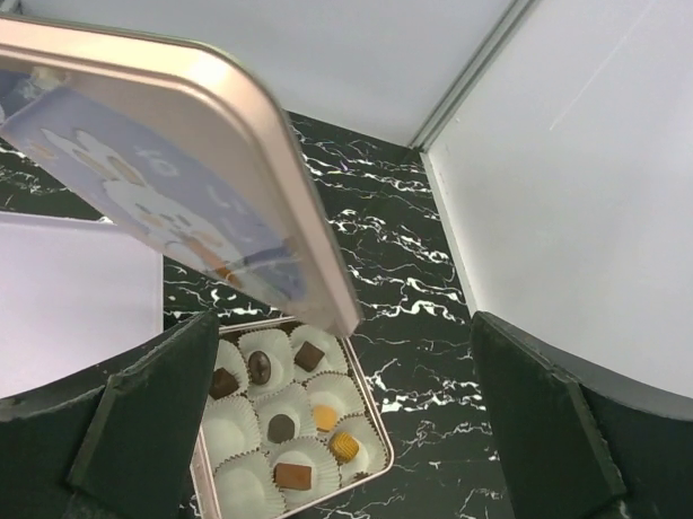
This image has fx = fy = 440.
Is the spot at pixel (505, 414) in front of the spot at pixel (641, 63), as seen from the camera? (yes/no) Yes.
I'm wondering how far the spot at pixel (440, 342) is from the spot at pixel (330, 399). Give it in millimetres. Answer in a sentence. The spot at pixel (330, 399) and the spot at pixel (440, 342) are 220 mm apart.
Is it the spot at pixel (440, 342) or the spot at pixel (133, 326) that's closer to the camera? Answer in a sentence. When the spot at pixel (440, 342) and the spot at pixel (133, 326) are compared by distance to the camera, the closer is the spot at pixel (133, 326).
Please estimate how far the spot at pixel (81, 284) lies from the spot at pixel (641, 63). Give it in millimetres. Answer in a sentence. Between the spot at pixel (81, 284) and the spot at pixel (641, 63), the distance is 698 mm.
Report the depth value at the spot at pixel (330, 399). Give it in millimetres. Answer in a sentence. Relative to the camera, the spot at pixel (330, 399) sits at a depth of 483 mm.
the spot at pixel (477, 412) vs the spot at pixel (81, 284), which is further away
Answer in a sentence. Ranking the spot at pixel (477, 412) and the spot at pixel (81, 284) by depth, the farther comes out as the spot at pixel (477, 412).
